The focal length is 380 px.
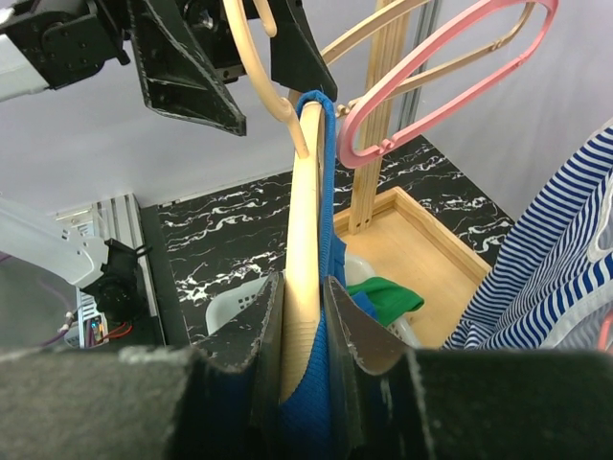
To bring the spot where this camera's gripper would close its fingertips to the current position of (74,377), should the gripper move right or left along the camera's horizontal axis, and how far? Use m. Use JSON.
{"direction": "left", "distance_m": 0.019}

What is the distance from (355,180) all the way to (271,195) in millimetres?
248

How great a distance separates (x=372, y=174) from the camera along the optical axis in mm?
671

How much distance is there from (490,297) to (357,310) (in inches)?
20.60

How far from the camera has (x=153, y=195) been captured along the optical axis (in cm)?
85.5

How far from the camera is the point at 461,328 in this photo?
0.562m

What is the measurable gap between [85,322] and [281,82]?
56.4cm

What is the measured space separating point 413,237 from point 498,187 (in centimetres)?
23.8

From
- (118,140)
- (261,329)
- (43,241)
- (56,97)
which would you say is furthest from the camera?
(118,140)

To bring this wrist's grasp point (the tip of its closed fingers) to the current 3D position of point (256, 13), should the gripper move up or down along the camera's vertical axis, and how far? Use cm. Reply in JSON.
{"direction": "up", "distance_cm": 19.3}

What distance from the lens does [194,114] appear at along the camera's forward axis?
0.855 feet

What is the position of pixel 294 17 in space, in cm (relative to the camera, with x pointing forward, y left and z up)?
(28.8, 1.2, 16.7)

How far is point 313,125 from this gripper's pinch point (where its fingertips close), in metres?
0.103

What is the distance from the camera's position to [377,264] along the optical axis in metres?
0.725

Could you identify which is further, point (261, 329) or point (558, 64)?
point (558, 64)

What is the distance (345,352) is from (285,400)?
0.037 metres

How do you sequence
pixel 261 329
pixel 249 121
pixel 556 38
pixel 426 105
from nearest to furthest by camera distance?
pixel 261 329 → pixel 556 38 → pixel 249 121 → pixel 426 105

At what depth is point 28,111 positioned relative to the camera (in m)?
0.653

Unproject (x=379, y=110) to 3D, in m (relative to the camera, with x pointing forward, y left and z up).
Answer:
(0.570, -0.106, 0.188)

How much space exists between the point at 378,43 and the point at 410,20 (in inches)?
17.13

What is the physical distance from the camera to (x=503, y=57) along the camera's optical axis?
0.701 m

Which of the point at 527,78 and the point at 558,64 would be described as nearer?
the point at 558,64

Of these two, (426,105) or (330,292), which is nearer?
(330,292)

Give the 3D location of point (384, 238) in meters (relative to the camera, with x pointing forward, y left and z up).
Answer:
(0.767, -0.152, -0.008)

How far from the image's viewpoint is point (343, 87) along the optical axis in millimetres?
881

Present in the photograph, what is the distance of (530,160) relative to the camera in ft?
2.379

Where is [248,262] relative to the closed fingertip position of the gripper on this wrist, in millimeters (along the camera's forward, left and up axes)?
(586, 119, -35)
